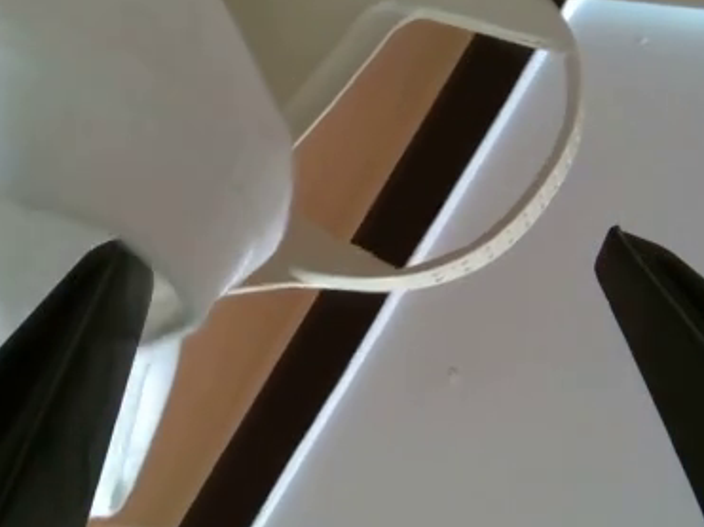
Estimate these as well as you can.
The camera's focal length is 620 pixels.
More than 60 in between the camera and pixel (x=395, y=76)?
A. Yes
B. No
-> B
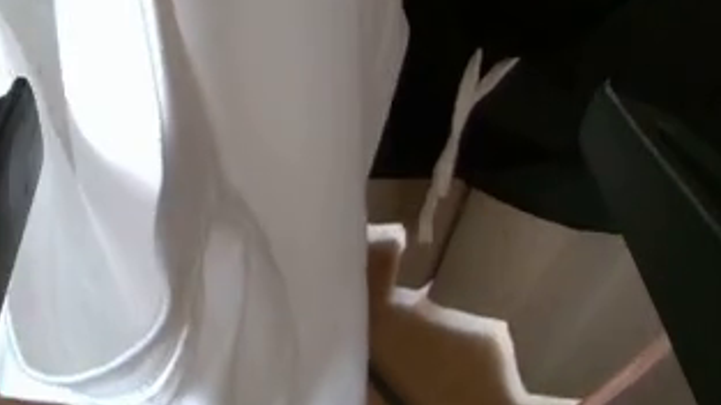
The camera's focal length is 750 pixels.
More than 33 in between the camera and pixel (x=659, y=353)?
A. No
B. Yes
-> B
